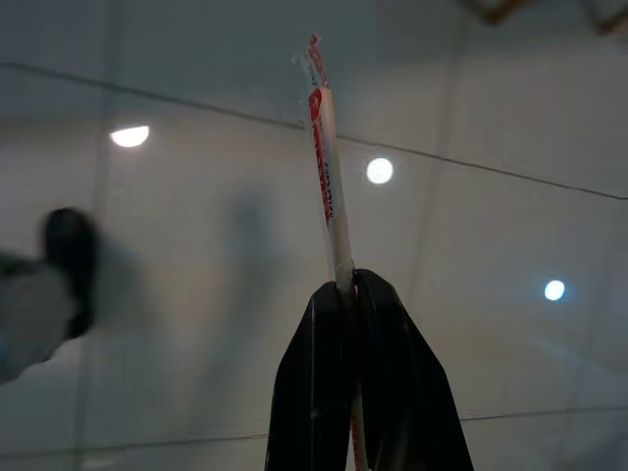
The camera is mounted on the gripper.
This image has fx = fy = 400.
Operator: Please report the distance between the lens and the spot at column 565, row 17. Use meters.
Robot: About 0.888m
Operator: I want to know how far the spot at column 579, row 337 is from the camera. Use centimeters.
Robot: About 91.2cm
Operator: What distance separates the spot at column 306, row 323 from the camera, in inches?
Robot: About 3.3in
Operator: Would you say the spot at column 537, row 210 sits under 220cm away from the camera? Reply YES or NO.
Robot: YES
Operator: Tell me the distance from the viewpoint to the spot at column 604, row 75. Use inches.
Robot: About 36.2in
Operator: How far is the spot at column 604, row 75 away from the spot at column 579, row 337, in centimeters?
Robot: About 60.9cm
